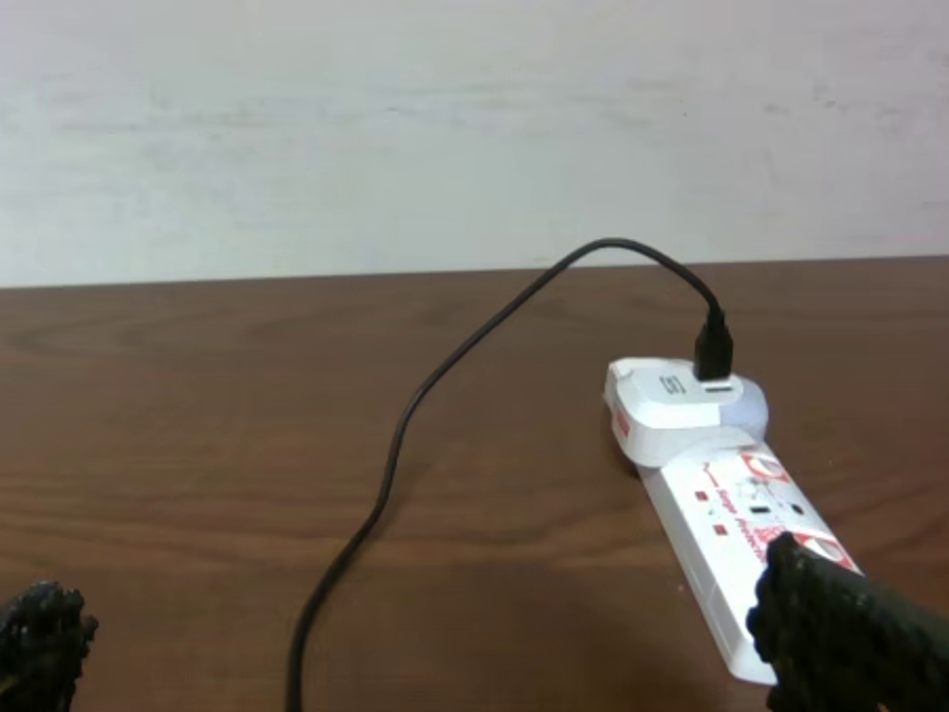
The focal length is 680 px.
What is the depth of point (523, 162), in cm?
57.2
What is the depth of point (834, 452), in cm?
37.7
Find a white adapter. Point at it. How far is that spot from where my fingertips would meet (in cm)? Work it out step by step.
Where the fingertips would meet: at (391, 625), depth ≈ 9.5 cm
White adapter: at (689, 423), depth ≈ 32.4 cm
Forward = object depth - fingertip depth = 32.4 - 9.5 = 22.9 cm
Right of the fingertips ≈ 14.2 cm
Down from the fingertips ≈ -1.2 cm
Distance = √(forward² + right² + down²) = √(22.9² + 14.2² + (-1.2)²) = 27.0 cm
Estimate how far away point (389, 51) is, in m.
0.530
